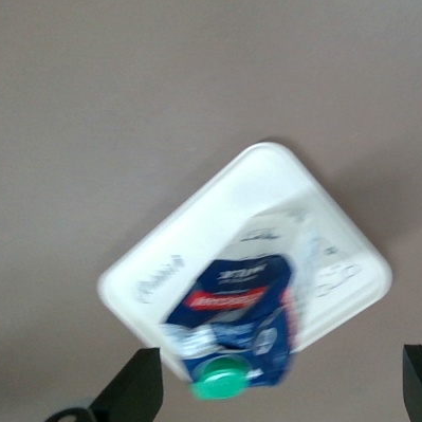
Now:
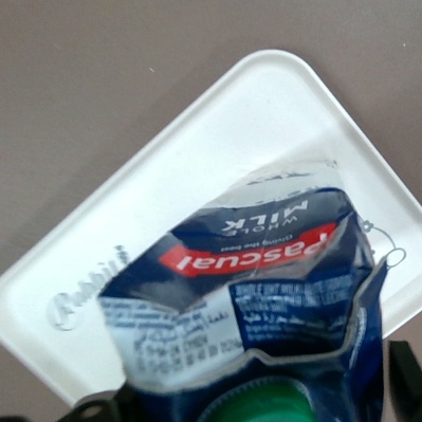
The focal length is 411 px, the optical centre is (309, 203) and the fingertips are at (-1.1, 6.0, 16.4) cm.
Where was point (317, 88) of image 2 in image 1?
[296, 165]
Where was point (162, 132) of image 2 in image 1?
[199, 190]
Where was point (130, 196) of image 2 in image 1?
[181, 226]
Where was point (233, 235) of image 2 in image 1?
[226, 282]
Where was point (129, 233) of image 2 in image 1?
[181, 248]
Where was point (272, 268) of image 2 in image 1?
[234, 309]
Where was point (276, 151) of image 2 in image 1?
[270, 202]
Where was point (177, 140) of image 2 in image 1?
[208, 195]
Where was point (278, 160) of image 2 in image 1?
[271, 208]
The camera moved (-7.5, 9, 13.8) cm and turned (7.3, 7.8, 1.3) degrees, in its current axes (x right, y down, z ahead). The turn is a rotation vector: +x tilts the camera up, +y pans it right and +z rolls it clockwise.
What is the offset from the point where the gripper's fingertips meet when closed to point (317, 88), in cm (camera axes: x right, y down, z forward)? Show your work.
Same point in image 1: (296, 165)
Lens distortion: small
Corrected for the turn = (296, 165) rotated by (-7.3, -7.8, -1.3) degrees = (239, 218)
Parallax in y = 218 − 88 = 130 px
Pixels from centre = 218 − 203 = 15 px
Depth = (focal length × move down − pixels from centre × move ahead) ÷ parallax = (411 × 9 − 15 × 13.8) ÷ 130 = (3699 − 207) ÷ 130 = 3492 ÷ 130 = 26.9 cm
Right of the camera = (x − centre x) × depth ÷ focal length = (317 − 309) × 26.9 ÷ 411 = 0.5 cm
Down from the camera = (y − centre y) × depth ÷ focal length = (88 − 203) × 26.9 ÷ 411 = -7.5 cm
From the fingertips = (right, down, depth) − fingertips = (0.5, -7.5, 26.9) − (-1.1, 6.0, 16.4) = (1.6, -13.5, 10.5) cm
Between the fingers? no
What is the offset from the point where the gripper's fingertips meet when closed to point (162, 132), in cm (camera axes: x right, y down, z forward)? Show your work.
Same point in image 1: (199, 190)
Lens distortion: small
Corrected for the turn = (199, 190) rotated by (-7.3, -7.8, -1.3) degrees = (136, 247)
Parallax in y = 247 − 132 = 115 px
Pixels from centre = 247 − 203 = 44 px
Depth = (focal length × move down − pixels from centre × move ahead) ÷ parallax = (411 × 9 − 44 × 13.8) ÷ 115 = (3699 − 607.2) ÷ 115 = 3091.8 ÷ 115 = 26.9 cm
Right of the camera = (x − centre x) × depth ÷ focal length = (162 − 309) × 26.9 ÷ 411 = -9.6 cm
Down from the camera = (y − centre y) × depth ÷ focal length = (132 − 203) × 26.9 ÷ 411 = -4.6 cm
From the fingertips = (right, down, depth) − fingertips = (-9.6, -4.6, 26.9) − (-1.1, 6.0, 16.4) = (-8.5, -10.6, 10.5) cm
Between the fingers? no
